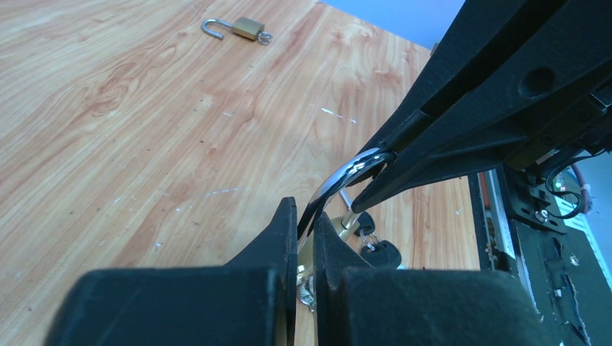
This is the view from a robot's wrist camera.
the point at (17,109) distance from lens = 22 centimetres
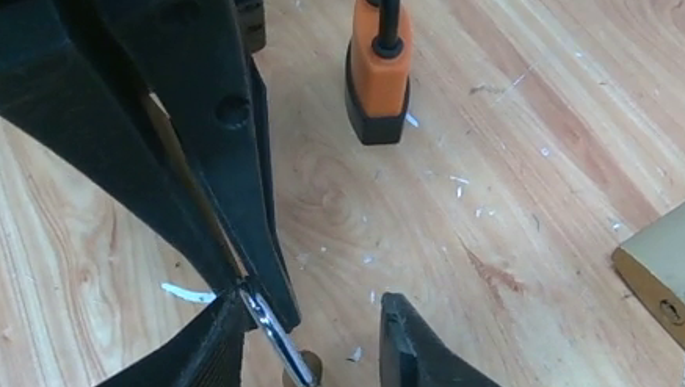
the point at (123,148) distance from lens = 15 centimetres
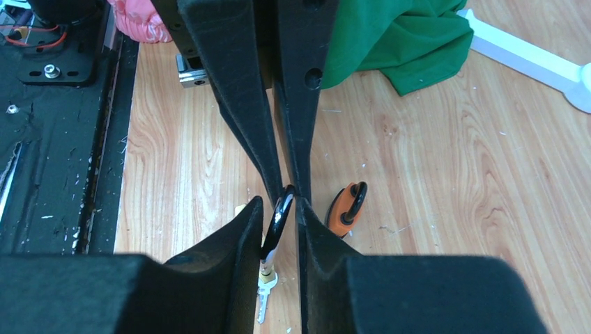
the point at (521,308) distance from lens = 3 centimetres
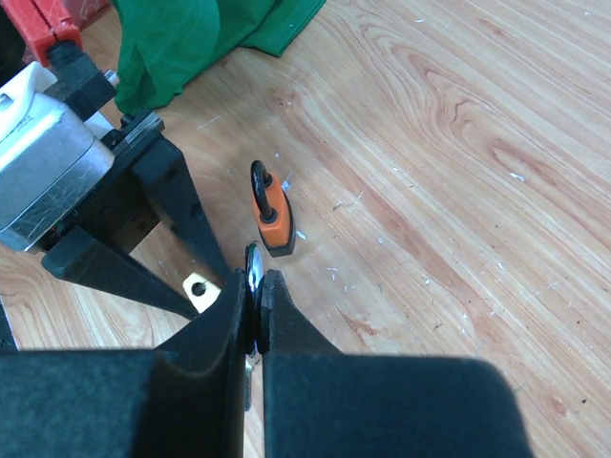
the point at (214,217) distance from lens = 30 centimetres
